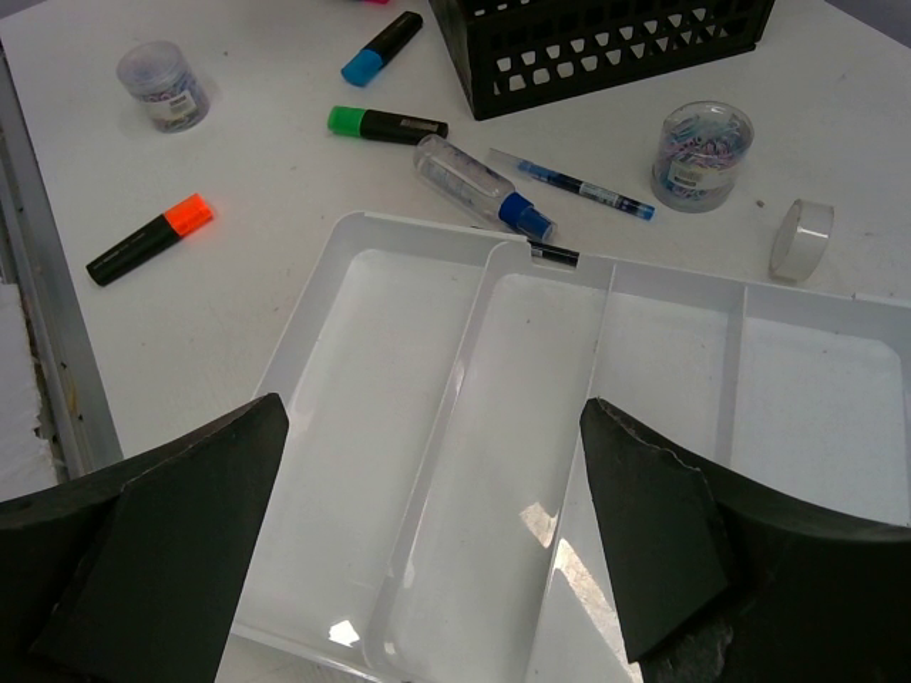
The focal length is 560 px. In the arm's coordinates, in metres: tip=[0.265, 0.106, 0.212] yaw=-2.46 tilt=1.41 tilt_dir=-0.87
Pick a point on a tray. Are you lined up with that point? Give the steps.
Tray: pixel (429, 551)
Going straight down, the gripper lands at: (473, 548)
Gap right in the picture: about -0.025 m
Gap up in the picture: about -0.001 m
Picture right, in the arm's axes = (cos(yaw), sin(yaw)) = (cos(-2.46), sin(-2.46)) = (-0.777, -0.630)
Picture up, in the arm's axes = (-sin(yaw), cos(yaw)) = (0.630, -0.777)
Move = gap right * picture right + gap up * picture up = -0.025 * (-0.777, -0.630) + (-0.001) * (0.630, -0.777) = (0.019, 0.017) m
Goal = tip + move = (0.265, 0.106) + (0.019, 0.017) = (0.284, 0.123) m
Distance to move = sqrt(0.019^2 + 0.017^2) = 0.025 m
Lined up (within 0.02 m)? 0.025 >= 0.02, so no
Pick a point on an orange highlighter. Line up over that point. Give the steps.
Orange highlighter: pixel (191, 214)
Going straight down, the gripper lands at: (473, 548)
Gap right in the picture: about -0.227 m
Gap up in the picture: about 0.259 m
Picture right, in the arm's axes = (cos(yaw), sin(yaw)) = (cos(-2.46), sin(-2.46)) = (-0.777, -0.630)
Picture up, in the arm's axes = (-sin(yaw), cos(yaw)) = (0.630, -0.777)
Move = gap right * picture right + gap up * picture up = -0.227 * (-0.777, -0.630) + 0.259 * (0.630, -0.777) = (0.340, -0.058) m
Goal = tip + move = (0.265, 0.106) + (0.340, -0.058) = (0.605, 0.048) m
Distance to move = sqrt(0.340^2 + (-0.058)^2) = 0.345 m
Lined up to begin with (within 0.02 m)? 0.345 >= 0.02, so no
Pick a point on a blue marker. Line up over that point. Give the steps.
Blue marker: pixel (543, 174)
Going straight down, the gripper lands at: (473, 548)
Gap right in the picture: about 0.058 m
Gap up in the picture: about 0.279 m
Picture right, in the arm's axes = (cos(yaw), sin(yaw)) = (cos(-2.46), sin(-2.46)) = (-0.777, -0.630)
Picture up, in the arm's axes = (-sin(yaw), cos(yaw)) = (0.630, -0.777)
Move = gap right * picture right + gap up * picture up = 0.058 * (-0.777, -0.630) + 0.279 * (0.630, -0.777) = (0.131, -0.253) m
Goal = tip + move = (0.265, 0.106) + (0.131, -0.253) = (0.396, -0.147) m
Distance to move = sqrt(0.131^2 + (-0.253)^2) = 0.285 m
Lined up to begin with (within 0.02 m)? 0.285 >= 0.02, so no
